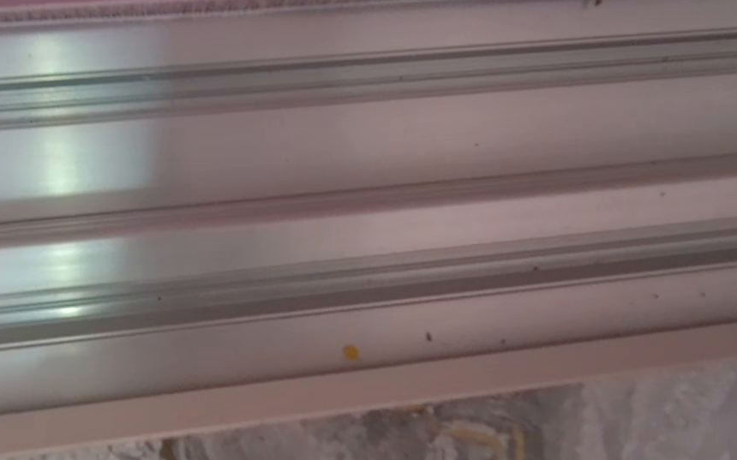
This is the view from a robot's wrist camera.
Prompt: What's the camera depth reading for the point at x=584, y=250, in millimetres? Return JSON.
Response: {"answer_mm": 136}

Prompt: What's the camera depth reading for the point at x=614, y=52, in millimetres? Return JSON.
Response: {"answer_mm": 160}

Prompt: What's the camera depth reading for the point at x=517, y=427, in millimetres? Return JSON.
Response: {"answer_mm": 114}

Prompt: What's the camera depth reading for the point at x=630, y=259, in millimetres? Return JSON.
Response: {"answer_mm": 140}

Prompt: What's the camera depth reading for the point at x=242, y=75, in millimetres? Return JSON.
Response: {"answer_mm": 130}

